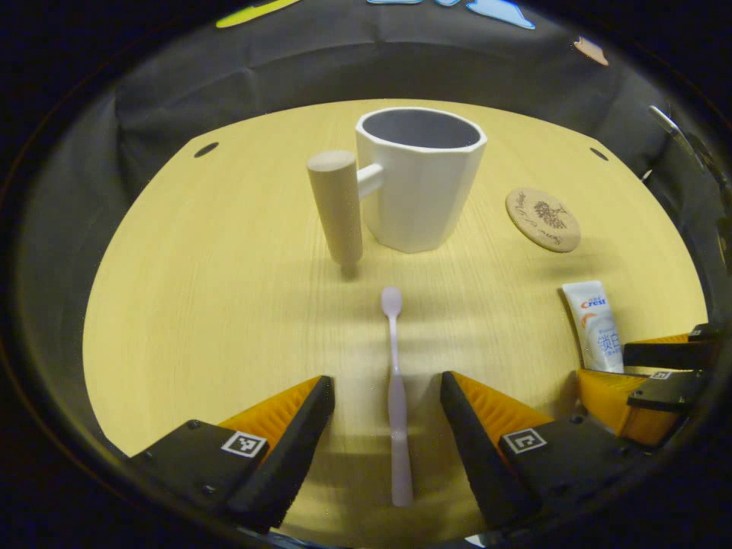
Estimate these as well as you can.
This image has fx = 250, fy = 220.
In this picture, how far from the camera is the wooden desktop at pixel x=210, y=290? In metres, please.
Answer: 0.204m
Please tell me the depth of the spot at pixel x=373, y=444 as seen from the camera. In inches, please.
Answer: 5.1in
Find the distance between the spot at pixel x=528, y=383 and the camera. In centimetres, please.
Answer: 13.7cm
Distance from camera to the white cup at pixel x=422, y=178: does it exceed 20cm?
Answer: no
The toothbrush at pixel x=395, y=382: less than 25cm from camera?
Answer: yes
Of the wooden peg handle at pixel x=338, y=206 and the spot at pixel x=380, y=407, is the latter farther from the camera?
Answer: yes
